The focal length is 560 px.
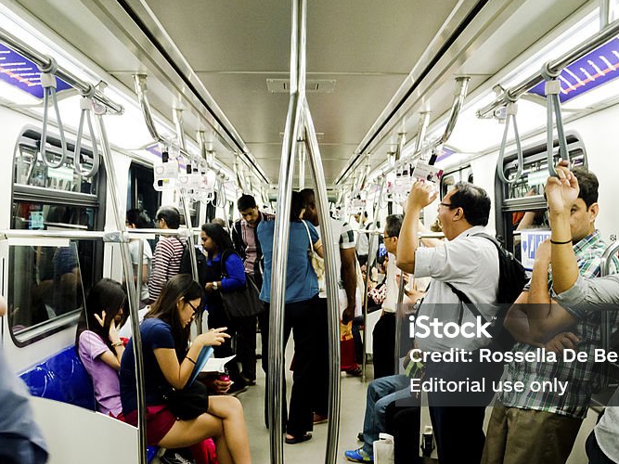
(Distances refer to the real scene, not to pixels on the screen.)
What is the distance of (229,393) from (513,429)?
2.27 m

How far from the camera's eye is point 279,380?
1350 millimetres

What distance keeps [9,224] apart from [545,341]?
8.55 ft

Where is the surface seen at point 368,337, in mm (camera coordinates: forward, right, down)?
(4914, 524, 932)

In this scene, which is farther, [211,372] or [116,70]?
[211,372]

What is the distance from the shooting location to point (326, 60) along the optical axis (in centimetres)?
215

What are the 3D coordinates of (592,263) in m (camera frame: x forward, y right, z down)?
(2.19, 1.10, 0.12)

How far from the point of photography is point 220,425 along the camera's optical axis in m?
2.91

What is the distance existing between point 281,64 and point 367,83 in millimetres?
447

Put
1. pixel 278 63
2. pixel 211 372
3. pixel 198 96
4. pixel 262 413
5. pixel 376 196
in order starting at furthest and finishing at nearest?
pixel 376 196 → pixel 262 413 → pixel 211 372 → pixel 198 96 → pixel 278 63

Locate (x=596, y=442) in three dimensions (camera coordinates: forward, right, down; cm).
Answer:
(188, 97, 71)

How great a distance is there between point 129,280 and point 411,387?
179 centimetres

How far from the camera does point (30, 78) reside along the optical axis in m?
2.65

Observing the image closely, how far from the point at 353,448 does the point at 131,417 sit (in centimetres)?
165

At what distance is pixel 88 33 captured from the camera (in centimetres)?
191

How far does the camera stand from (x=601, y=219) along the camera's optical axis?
2913 millimetres

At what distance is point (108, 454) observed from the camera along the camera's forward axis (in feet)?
6.15

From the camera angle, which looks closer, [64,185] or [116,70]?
[116,70]

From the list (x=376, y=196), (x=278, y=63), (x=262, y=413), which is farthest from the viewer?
(x=376, y=196)

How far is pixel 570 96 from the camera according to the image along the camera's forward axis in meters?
2.98

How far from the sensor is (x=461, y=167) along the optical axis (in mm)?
5085

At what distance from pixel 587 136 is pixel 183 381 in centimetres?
252
